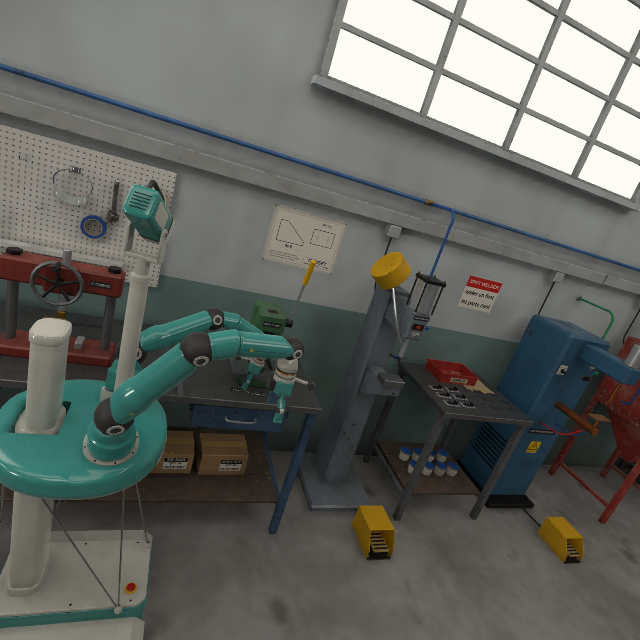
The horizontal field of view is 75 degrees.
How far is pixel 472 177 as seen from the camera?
2.577 metres

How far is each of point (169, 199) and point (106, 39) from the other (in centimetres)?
70.6

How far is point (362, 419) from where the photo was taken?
266.2cm

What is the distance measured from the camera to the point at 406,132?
2.354 metres

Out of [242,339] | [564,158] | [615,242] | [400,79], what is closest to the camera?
[242,339]

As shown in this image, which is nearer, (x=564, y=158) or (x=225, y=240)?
(x=225, y=240)

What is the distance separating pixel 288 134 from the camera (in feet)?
7.182

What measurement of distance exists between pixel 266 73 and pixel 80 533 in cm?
231.6

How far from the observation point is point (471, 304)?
296.5 centimetres

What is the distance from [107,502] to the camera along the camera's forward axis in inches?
78.86

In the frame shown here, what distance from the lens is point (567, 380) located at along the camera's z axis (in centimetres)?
289.9

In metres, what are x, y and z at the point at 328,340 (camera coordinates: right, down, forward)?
(0.056, 0.136, 2.762)

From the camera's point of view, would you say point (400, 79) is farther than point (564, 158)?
No

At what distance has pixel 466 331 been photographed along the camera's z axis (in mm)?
3058

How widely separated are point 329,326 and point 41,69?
6.331 ft

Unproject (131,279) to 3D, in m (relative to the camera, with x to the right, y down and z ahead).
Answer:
(-0.558, -0.120, 1.235)

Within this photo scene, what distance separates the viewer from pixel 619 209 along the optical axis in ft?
9.818

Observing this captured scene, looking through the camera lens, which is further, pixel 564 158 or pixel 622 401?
pixel 622 401

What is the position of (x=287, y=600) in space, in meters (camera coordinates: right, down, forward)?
(-0.157, 1.355, 2.014)

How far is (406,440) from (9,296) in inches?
108.90

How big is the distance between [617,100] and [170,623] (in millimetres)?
3761

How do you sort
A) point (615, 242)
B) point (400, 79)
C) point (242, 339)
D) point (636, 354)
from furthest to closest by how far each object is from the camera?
point (615, 242)
point (636, 354)
point (400, 79)
point (242, 339)

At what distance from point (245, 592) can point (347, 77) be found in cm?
260.1
